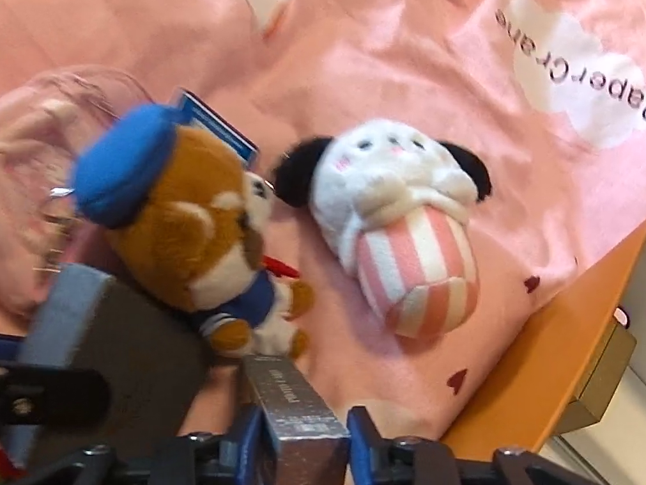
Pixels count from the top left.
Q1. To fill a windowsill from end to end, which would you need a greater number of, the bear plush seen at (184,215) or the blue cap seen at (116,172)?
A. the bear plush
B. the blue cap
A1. B. the blue cap

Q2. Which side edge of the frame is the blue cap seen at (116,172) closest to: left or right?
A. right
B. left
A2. B. left

